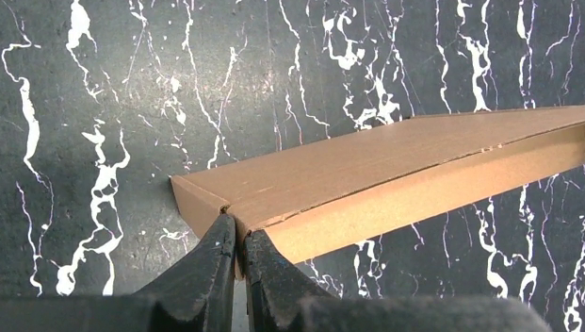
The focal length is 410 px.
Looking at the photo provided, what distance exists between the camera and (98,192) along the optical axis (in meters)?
0.25

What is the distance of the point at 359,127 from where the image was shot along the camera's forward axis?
0.33 meters

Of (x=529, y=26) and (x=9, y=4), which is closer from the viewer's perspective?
(x=9, y=4)

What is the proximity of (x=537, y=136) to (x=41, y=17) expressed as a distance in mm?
276

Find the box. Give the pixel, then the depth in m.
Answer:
(418, 171), 0.181 m

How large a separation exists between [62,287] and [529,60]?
1.417 feet

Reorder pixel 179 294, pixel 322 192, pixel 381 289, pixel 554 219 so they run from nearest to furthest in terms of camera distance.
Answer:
pixel 179 294
pixel 322 192
pixel 381 289
pixel 554 219

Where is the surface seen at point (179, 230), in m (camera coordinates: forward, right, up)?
(0.275, -0.079, -0.045)

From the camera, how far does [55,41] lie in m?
0.23

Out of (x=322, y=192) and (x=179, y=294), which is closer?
(x=179, y=294)

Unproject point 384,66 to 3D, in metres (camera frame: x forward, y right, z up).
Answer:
(0.334, 0.072, 0.078)

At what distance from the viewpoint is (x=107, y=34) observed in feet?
0.81

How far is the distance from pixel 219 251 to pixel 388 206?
0.09 meters

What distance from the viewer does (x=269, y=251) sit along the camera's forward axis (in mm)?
109

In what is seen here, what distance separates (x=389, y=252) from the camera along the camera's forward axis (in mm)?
351

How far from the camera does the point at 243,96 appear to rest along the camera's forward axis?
287 millimetres

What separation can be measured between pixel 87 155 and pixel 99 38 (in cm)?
7.4

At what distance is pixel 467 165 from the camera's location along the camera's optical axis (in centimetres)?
19.4
